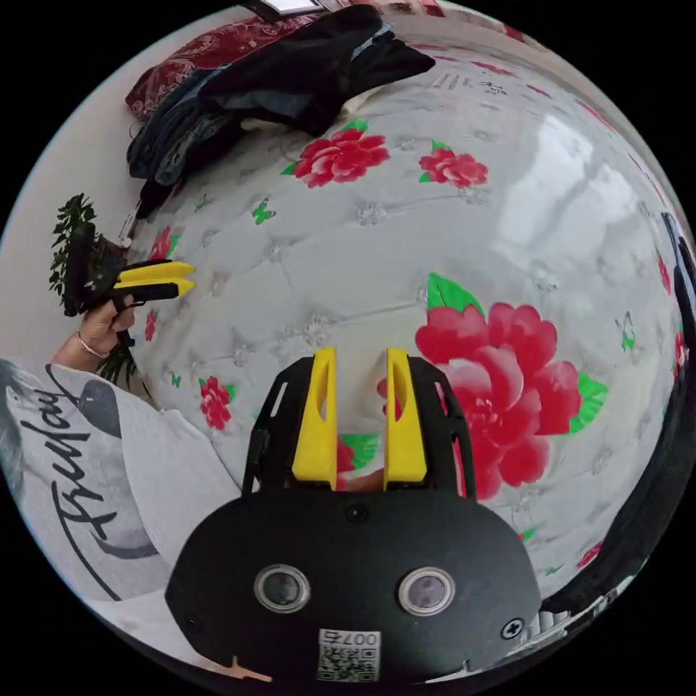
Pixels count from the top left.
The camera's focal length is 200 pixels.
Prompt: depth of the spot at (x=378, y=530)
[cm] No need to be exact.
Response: The depth of the spot at (x=378, y=530) is 4 centimeters.

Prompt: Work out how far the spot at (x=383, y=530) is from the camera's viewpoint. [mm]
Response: The depth of the spot at (x=383, y=530) is 39 millimeters.

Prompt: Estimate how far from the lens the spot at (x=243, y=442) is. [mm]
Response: The estimated depth of the spot at (x=243, y=442) from the camera is 237 millimeters.

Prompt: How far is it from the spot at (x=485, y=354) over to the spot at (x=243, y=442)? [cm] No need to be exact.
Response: The segment joining the spot at (x=485, y=354) and the spot at (x=243, y=442) has a length of 30 centimeters.

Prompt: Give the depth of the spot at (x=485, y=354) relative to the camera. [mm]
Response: The distance from the camera to the spot at (x=485, y=354) is 149 millimeters.

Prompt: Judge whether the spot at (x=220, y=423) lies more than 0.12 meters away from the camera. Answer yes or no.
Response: yes

